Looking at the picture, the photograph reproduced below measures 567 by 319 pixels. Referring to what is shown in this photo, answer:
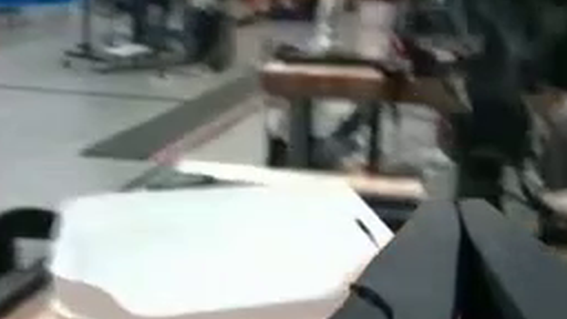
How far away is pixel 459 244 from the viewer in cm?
8.6

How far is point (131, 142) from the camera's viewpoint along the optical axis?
4025 millimetres

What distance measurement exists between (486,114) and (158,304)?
424 millimetres

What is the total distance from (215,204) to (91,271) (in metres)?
0.09

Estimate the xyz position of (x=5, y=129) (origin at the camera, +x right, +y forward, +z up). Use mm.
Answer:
(-1564, 4413, 183)

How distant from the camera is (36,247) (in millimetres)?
733

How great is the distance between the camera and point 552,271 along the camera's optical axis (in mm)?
76

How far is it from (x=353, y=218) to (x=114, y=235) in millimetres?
162

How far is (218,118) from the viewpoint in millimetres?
4453

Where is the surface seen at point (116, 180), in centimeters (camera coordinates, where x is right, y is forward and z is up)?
(-76.0, 354.0, -9.1)

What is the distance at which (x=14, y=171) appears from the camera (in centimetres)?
370.5

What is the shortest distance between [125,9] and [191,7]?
0.52 metres

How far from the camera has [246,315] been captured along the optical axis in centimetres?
42.2

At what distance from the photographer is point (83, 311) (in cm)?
41.9

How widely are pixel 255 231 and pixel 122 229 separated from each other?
0.292ft

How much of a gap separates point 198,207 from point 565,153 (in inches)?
16.49

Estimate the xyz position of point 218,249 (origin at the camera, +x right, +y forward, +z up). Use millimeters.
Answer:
(-42, 517, -61)

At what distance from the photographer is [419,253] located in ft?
0.27
